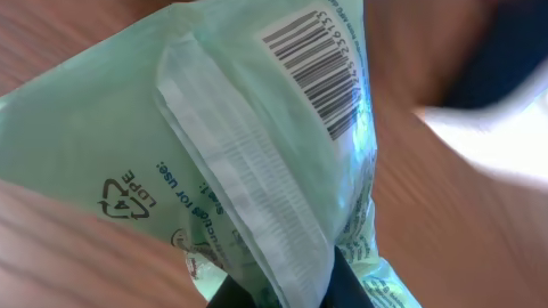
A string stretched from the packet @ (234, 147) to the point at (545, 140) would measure 0.17 meters.
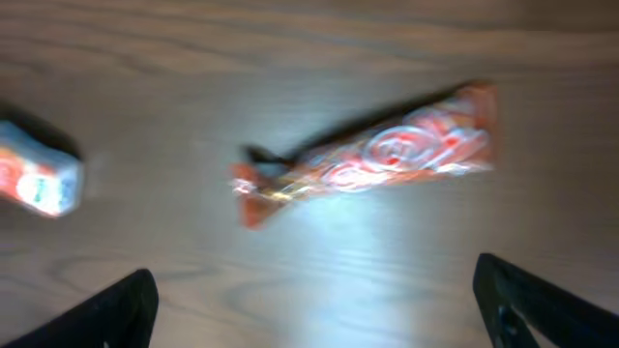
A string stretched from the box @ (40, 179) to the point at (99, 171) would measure 0.04 meters.
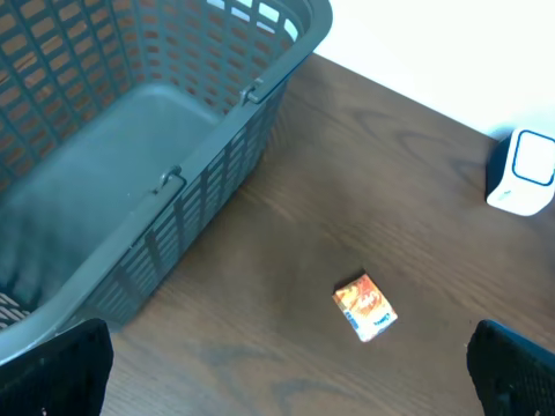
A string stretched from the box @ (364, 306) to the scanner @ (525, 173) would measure 0.35 meters.
